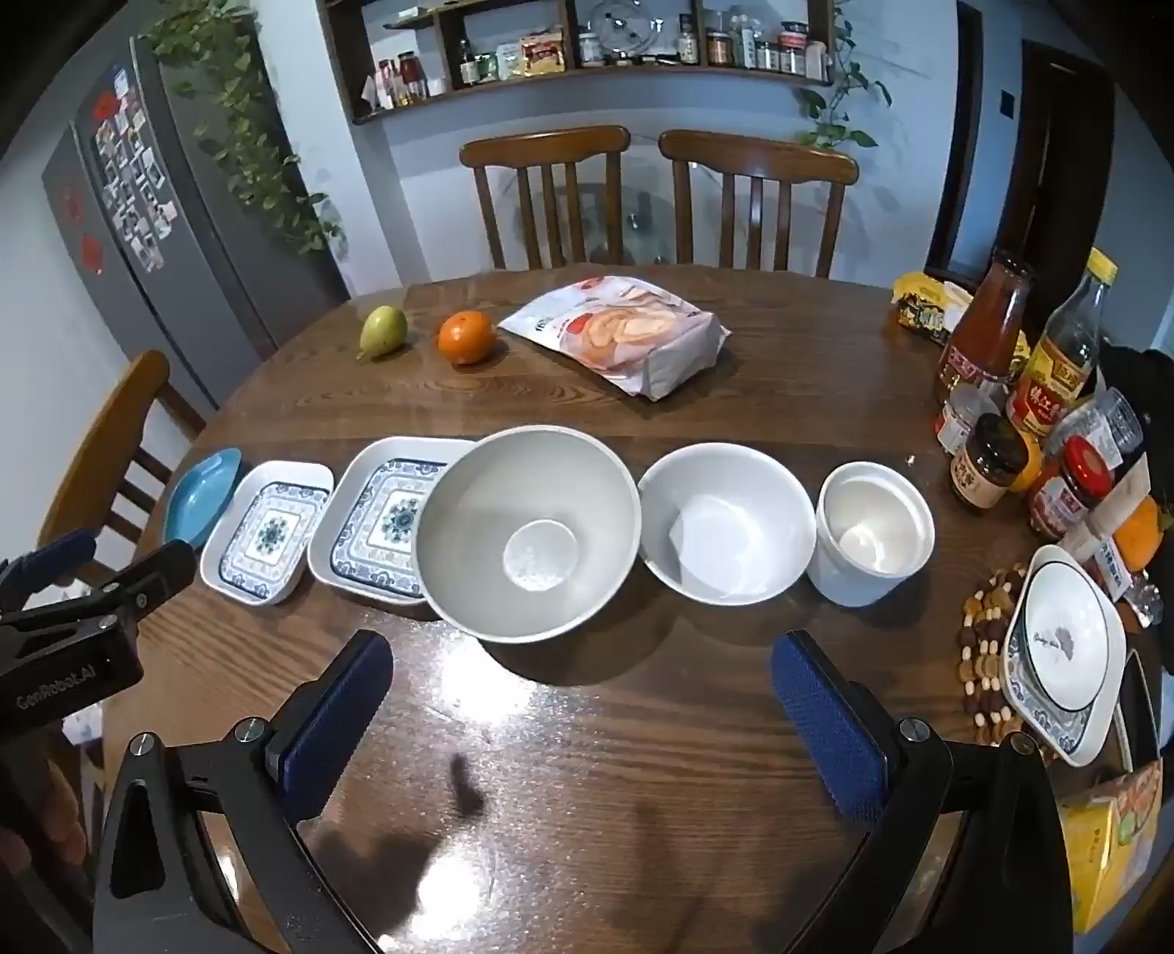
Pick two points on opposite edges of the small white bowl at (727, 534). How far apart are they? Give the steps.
True span ≈ 10.8 cm
Edge pixels: (725, 443), (729, 605)
Span in the image = √((729 - 725)² + (605 - 443)²) = 162 px
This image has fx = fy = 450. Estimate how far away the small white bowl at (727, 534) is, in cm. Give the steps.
Depth = focal length × true span / span in the image = 450 × 10.8 / 162 = 30.0 cm
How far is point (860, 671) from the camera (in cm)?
24.1
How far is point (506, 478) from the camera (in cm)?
31.8
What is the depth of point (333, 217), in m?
1.077
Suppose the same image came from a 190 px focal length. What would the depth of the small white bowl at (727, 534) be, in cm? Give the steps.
Depth = focal length × true span / span in the image = 190 × 10.8 / 162 = 12.7 cm
